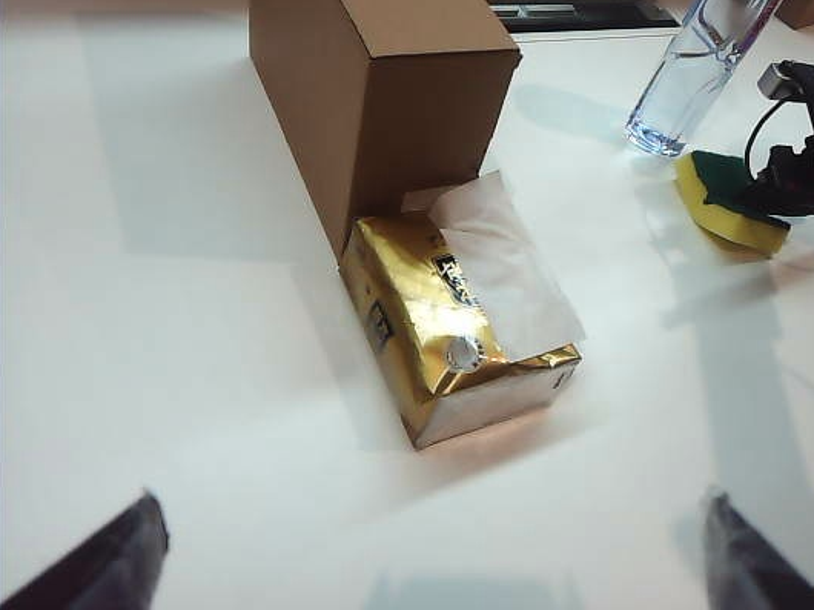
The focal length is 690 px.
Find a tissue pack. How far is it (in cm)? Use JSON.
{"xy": [450, 378], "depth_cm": 37.9}
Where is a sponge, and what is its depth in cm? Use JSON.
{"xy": [710, 180], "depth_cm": 61.3}
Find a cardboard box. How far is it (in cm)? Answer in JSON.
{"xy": [383, 56], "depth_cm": 35.5}
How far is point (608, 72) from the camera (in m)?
0.748
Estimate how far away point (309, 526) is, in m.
0.363
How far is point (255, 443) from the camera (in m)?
0.383
